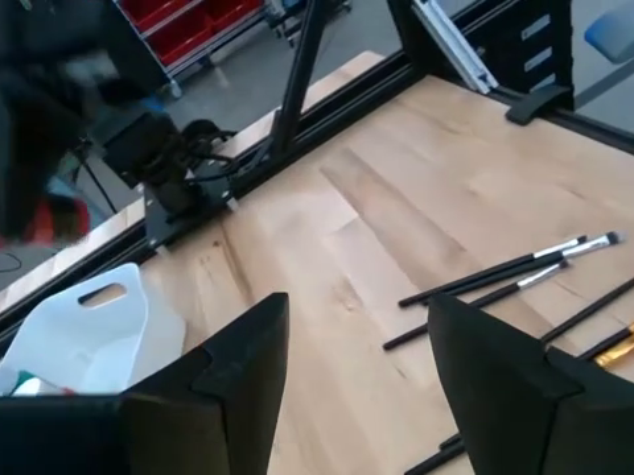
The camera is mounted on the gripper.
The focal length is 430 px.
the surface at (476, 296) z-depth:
309 mm
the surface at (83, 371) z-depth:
437 mm
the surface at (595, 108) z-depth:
1499 mm
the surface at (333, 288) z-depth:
378 mm
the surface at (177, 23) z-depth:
3893 mm
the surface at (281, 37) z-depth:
3899 mm
